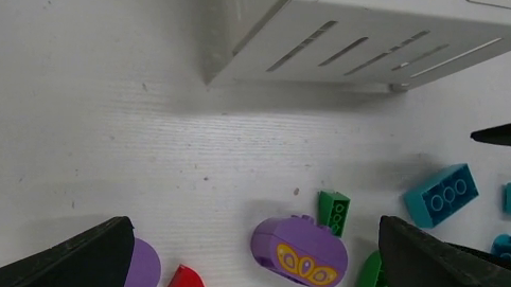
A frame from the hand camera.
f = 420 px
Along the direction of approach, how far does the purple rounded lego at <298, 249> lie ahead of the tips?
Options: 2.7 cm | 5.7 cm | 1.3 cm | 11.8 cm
5.7 cm
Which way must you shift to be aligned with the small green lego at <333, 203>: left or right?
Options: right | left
right
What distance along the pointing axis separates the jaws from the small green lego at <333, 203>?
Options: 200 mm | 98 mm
98 mm
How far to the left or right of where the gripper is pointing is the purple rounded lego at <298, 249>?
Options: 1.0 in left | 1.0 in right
1.0 in right
